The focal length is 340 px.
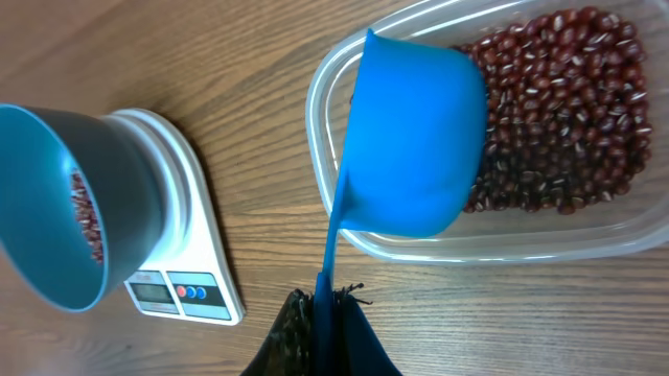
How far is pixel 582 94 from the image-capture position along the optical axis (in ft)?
0.496

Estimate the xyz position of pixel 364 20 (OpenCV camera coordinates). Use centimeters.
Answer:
(2.2, -11.0, 22.4)

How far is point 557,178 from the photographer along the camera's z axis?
165 millimetres

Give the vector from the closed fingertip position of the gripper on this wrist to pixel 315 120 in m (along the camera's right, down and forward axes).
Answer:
(-0.008, -0.069, 0.080)

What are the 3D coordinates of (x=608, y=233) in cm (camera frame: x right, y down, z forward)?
(11.3, 1.9, 13.7)

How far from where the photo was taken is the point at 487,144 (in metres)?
0.183

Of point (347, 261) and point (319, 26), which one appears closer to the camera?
point (319, 26)

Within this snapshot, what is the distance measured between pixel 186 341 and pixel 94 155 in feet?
0.840

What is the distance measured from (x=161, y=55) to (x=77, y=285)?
221 mm

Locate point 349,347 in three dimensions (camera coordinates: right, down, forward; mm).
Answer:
(3, 31, 64)

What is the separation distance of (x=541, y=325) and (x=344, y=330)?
210mm

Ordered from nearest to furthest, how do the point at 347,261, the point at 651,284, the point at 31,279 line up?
the point at 651,284 < the point at 347,261 < the point at 31,279

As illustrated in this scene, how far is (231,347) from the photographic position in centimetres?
36.0

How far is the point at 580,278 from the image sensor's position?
0.204 m

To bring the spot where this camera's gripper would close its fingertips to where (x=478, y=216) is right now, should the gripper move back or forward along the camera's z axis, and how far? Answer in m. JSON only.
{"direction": "forward", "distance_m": 0.092}

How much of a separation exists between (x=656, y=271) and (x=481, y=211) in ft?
0.344

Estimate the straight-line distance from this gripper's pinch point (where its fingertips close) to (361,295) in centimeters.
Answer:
18.9

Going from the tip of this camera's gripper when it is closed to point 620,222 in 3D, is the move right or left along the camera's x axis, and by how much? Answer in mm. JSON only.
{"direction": "right", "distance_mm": 122}

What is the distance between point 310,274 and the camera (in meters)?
0.292

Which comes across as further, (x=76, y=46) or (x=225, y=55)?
(x=76, y=46)

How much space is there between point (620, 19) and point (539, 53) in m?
0.029

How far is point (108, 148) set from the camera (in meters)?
0.248

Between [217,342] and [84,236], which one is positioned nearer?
[84,236]

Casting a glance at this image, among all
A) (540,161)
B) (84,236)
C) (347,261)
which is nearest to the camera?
(540,161)

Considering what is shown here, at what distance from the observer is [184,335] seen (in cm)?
39.1

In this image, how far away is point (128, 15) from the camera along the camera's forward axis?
0.312 meters

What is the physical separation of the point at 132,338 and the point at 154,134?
0.311 meters
